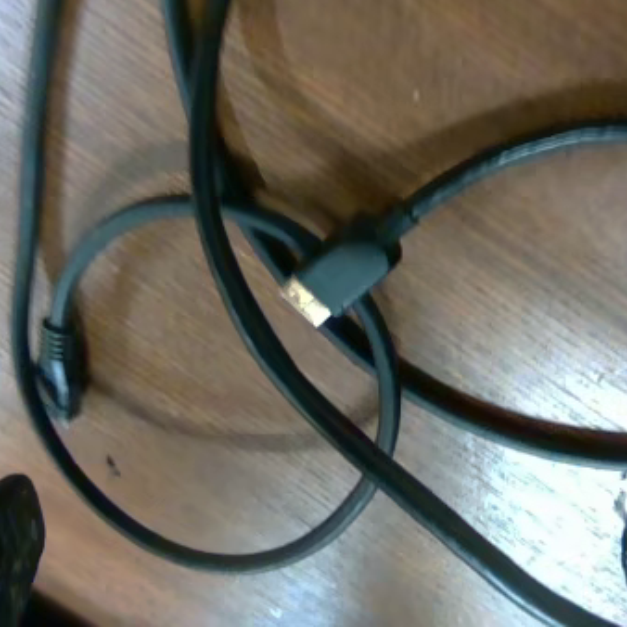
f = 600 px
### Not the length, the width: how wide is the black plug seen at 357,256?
roughly 1.5 centimetres

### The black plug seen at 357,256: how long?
Maybe 3.3 centimetres.

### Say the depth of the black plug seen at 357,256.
Close to 13.4 centimetres.

